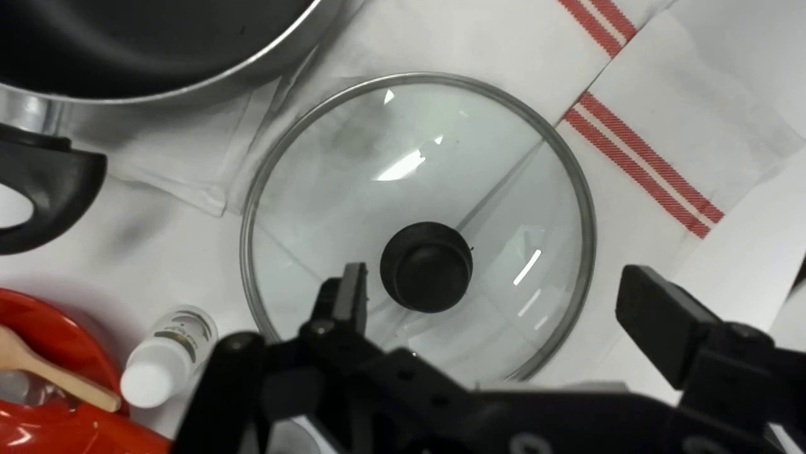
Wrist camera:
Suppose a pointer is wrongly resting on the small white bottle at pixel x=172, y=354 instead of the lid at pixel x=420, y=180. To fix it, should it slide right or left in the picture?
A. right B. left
A. right
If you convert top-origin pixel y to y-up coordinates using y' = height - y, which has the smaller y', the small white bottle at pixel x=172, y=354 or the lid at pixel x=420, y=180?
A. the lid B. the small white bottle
B. the small white bottle
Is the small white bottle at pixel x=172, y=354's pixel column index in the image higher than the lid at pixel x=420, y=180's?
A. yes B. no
B. no
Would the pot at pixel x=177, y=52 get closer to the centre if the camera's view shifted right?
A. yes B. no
B. no
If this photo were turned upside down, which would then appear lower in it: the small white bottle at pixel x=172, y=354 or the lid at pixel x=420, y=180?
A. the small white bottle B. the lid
B. the lid
